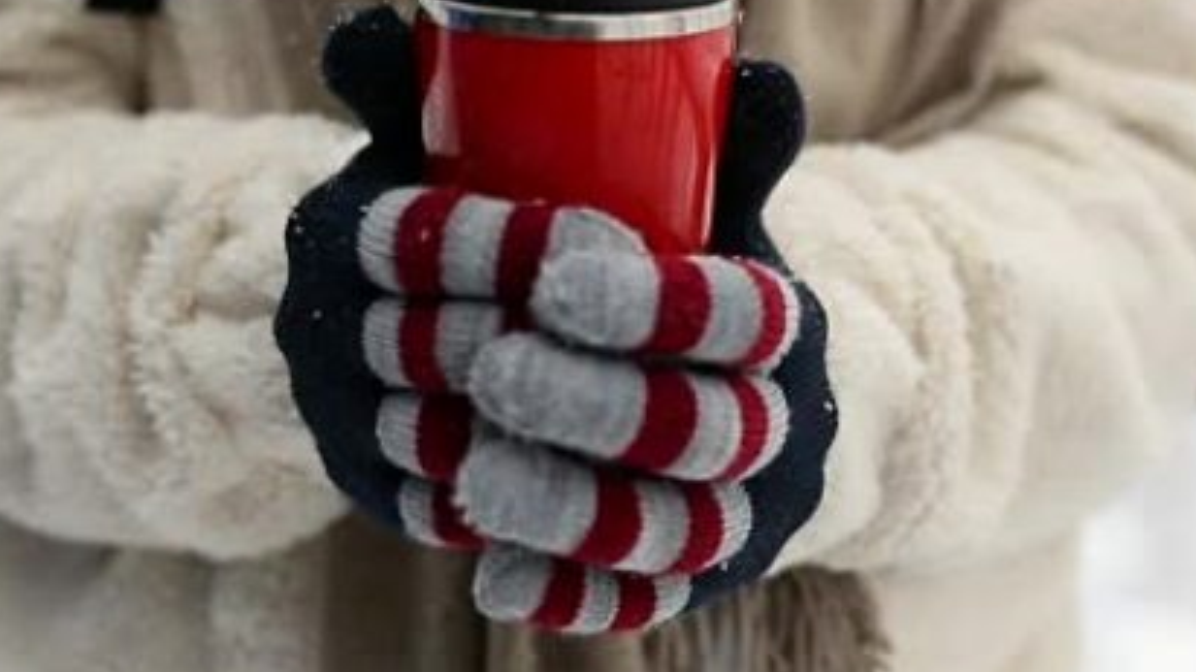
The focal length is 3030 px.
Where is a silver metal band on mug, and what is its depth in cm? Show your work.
Position in the image: (580, 21)
Endpoints: (420, 10), (734, 21)
Span in pixels = sqrt((734 - 420)^2 + (21 - 10)^2) = 314 px
Actual span: about 8.3 cm
Distance from the camera = focal length * actual span / span in pixels = 3030 * 8.3 / 314 = 80.1 cm
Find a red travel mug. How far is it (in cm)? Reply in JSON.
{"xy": [580, 62], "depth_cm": 79.4}
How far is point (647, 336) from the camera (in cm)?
76.1
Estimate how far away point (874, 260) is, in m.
1.00
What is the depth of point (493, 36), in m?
0.80
